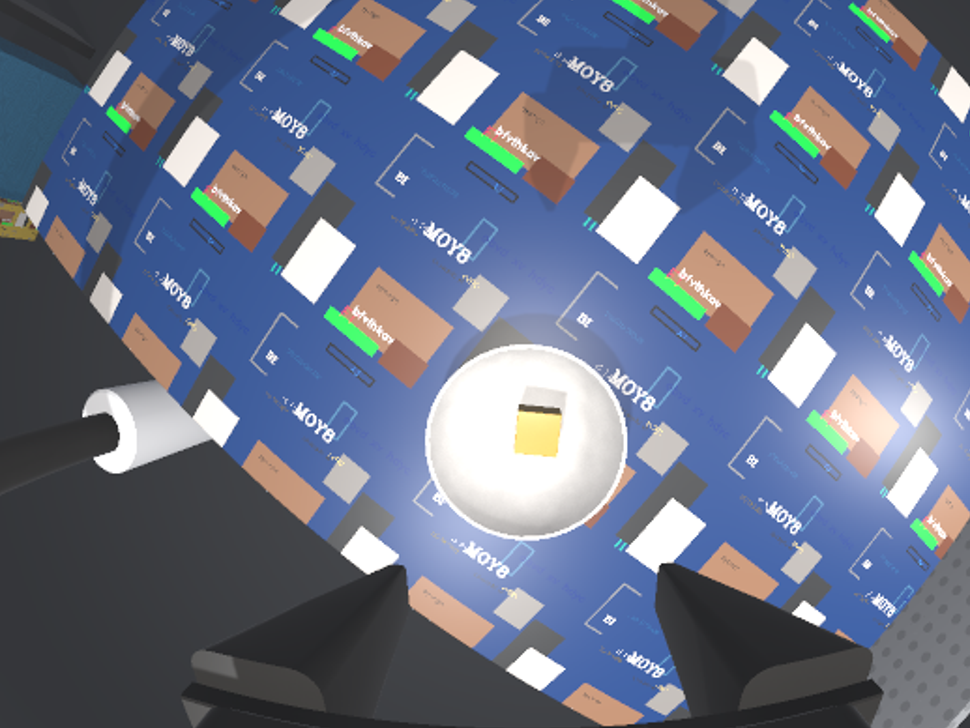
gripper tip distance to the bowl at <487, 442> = 11 in
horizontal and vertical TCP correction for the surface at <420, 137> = left by 4 in and up by 9 in
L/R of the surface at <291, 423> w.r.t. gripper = left
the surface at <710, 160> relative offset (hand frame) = right by 6 in, up by 9 in and forward by 11 in
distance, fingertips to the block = 10 in
